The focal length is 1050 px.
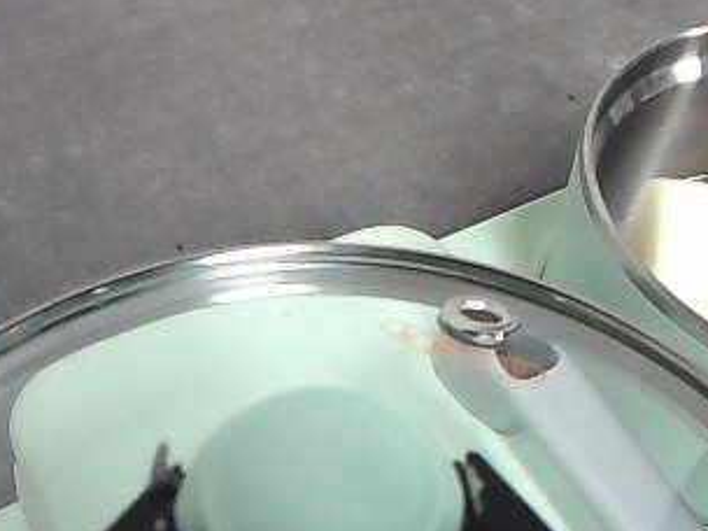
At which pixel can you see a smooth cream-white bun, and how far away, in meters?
[702,255], 0.345 meters

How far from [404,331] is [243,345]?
2.9 centimetres

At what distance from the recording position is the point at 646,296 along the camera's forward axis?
0.312 metres

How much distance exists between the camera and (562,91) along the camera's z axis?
56.1 cm

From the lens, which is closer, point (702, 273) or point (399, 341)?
point (399, 341)

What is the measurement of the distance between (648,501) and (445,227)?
1.034 feet

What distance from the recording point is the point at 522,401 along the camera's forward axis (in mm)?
191

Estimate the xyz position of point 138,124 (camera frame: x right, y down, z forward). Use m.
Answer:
(-0.108, -0.071, 0.526)

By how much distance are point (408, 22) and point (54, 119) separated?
20.1 cm

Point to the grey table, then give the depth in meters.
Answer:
(145,80), 0.547 meters

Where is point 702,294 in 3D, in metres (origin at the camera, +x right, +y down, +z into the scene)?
(0.110, 0.009, 0.340)

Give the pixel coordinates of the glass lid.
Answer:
(29, 455)

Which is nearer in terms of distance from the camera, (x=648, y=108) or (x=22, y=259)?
(x=648, y=108)

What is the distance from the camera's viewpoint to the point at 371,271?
194 mm

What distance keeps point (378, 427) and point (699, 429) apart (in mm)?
86

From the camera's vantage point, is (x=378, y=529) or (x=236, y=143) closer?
(x=378, y=529)

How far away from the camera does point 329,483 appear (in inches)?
4.42

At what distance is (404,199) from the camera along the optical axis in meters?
0.508

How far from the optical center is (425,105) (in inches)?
21.57

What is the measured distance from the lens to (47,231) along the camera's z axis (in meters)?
0.483
